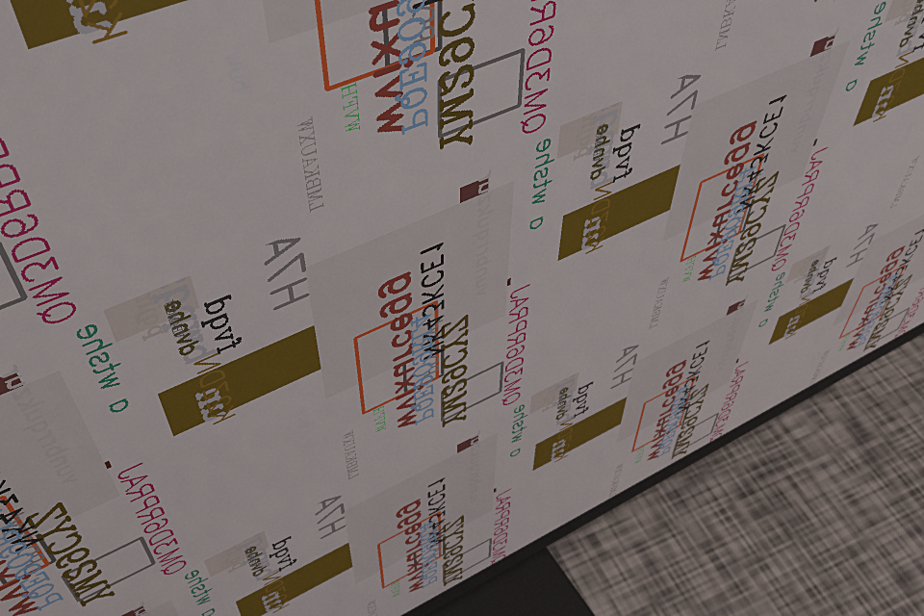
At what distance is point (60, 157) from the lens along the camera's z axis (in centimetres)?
14.1

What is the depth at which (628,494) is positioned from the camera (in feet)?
1.141

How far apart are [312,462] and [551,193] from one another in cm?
7.9

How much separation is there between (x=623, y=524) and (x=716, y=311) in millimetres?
216

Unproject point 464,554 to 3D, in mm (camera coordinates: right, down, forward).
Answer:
(1, 73, 307)

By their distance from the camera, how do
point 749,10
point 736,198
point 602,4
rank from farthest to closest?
1. point 736,198
2. point 749,10
3. point 602,4

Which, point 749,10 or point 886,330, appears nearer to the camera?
point 749,10

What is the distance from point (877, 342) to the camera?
0.375 metres

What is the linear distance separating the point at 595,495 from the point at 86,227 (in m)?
0.216

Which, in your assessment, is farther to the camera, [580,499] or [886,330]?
[886,330]

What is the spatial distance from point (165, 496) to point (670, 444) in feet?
0.591

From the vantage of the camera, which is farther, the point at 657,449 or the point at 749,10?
the point at 657,449

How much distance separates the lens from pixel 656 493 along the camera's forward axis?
0.488 meters

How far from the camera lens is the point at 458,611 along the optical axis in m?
0.439

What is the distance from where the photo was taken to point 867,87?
245 mm

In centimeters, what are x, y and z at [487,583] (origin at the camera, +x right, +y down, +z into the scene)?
(1.1, 11.9, 44.7)

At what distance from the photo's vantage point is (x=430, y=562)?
0.298 metres

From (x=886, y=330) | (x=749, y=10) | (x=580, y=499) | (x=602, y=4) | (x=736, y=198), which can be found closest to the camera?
(x=602, y=4)

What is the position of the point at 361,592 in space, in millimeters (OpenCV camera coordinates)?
(-28, 79, 287)

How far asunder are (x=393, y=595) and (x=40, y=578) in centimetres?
11.9

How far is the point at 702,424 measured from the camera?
1.111 feet

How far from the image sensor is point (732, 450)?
504 millimetres

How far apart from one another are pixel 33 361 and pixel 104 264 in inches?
0.82
